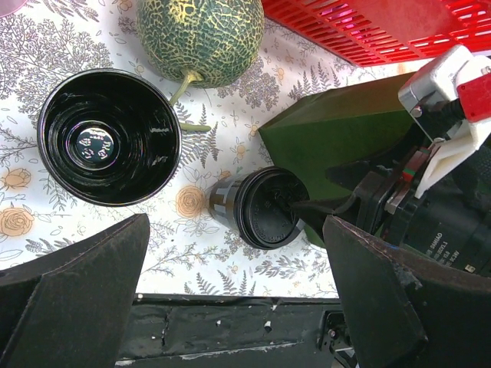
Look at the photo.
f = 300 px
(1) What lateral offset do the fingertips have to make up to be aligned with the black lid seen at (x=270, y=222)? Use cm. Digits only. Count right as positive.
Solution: +3.2
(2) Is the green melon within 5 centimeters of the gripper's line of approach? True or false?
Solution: True
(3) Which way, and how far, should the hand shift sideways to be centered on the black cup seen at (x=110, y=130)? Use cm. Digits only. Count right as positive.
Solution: -11.7
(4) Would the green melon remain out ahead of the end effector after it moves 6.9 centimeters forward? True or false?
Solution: True
